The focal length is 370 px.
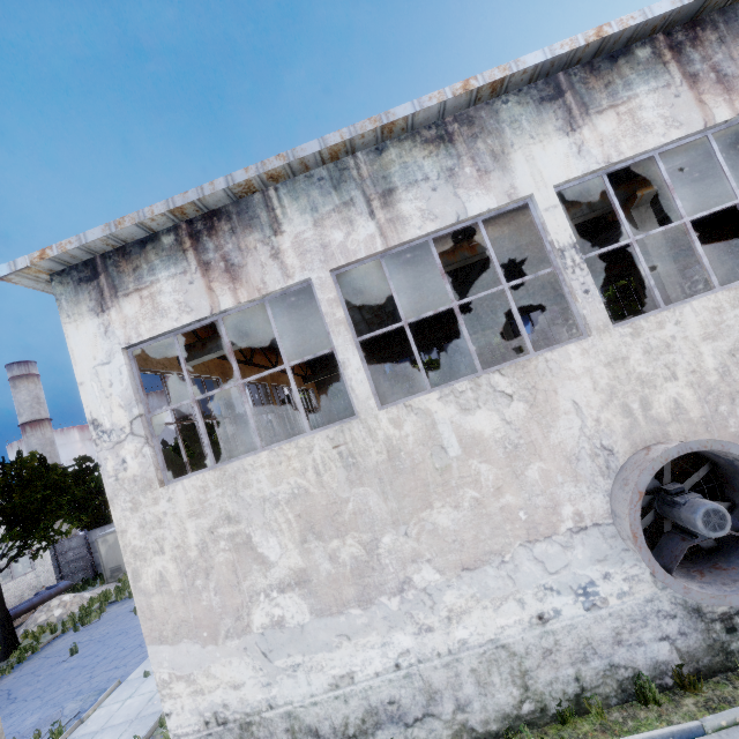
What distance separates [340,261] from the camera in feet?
21.5

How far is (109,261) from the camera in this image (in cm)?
696

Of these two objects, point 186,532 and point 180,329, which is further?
point 180,329

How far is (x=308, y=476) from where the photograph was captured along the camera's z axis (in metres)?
6.30

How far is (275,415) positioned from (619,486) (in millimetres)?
12726

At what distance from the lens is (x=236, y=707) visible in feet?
20.0

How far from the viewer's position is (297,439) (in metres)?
6.53

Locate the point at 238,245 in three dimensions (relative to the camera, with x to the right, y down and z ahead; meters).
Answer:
(-2.40, -2.27, 6.75)

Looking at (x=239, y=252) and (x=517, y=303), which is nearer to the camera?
(x=239, y=252)

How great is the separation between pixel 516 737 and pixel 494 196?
838 centimetres

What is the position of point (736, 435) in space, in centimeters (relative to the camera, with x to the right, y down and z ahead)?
(571, 103, 576)

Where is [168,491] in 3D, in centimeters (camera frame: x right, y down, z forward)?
(-355, 214, 650)

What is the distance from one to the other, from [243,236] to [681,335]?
7621 millimetres

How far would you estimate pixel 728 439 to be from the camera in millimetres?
5762

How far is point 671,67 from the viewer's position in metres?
6.30

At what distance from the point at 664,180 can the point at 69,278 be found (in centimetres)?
1087

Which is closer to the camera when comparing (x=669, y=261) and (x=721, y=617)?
(x=721, y=617)

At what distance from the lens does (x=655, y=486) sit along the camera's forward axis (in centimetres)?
601

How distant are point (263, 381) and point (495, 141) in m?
12.1

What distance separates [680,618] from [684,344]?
421cm

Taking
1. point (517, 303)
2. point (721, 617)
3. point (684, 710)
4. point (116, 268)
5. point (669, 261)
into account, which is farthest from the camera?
point (517, 303)

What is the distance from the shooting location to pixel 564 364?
607cm

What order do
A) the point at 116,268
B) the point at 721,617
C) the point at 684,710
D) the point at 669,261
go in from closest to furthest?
the point at 684,710 < the point at 721,617 < the point at 116,268 < the point at 669,261
